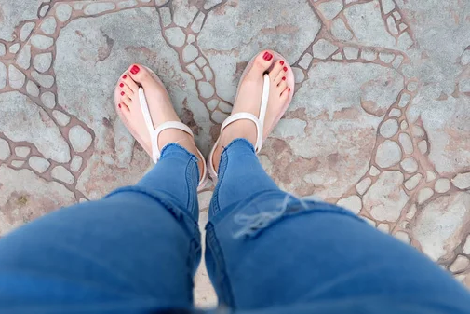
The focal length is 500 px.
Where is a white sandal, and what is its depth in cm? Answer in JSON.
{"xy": [252, 116], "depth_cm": 87.9}
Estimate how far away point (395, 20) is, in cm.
84.4
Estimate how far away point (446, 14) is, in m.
0.84
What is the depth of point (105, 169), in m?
0.92
